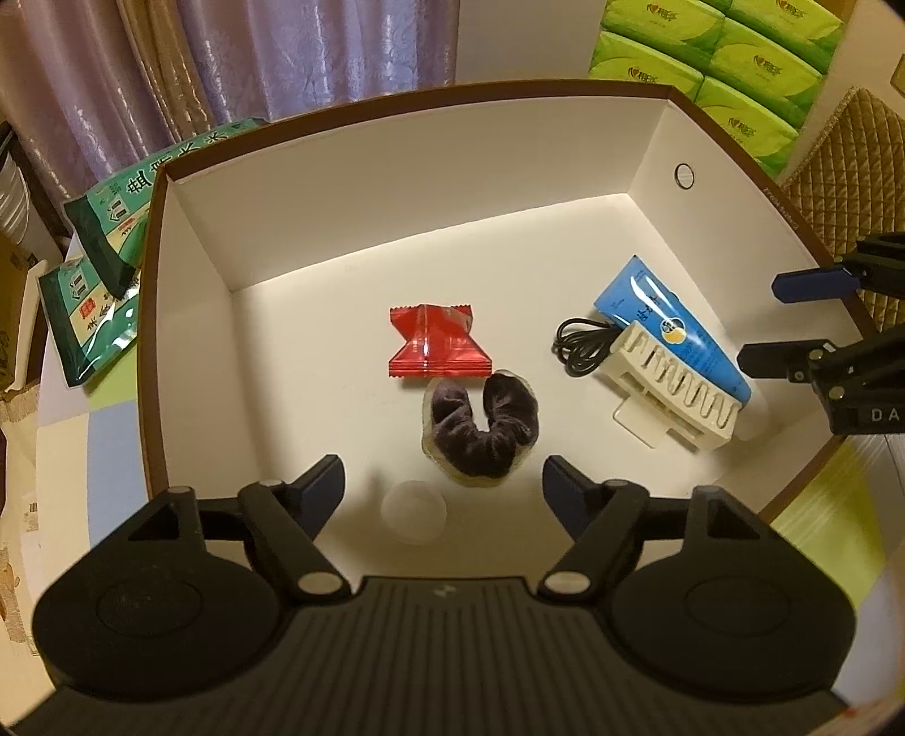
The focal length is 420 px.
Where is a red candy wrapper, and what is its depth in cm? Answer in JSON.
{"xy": [441, 346], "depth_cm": 21.7}
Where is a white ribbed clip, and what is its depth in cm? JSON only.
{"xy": [667, 397], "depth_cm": 20.4}
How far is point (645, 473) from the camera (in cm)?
22.7
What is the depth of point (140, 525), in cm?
6.9
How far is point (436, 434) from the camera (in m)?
0.19
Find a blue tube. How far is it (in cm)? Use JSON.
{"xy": [636, 295], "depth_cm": 24.5}
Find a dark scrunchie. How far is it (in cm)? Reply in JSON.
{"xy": [479, 453], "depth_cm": 19.0}
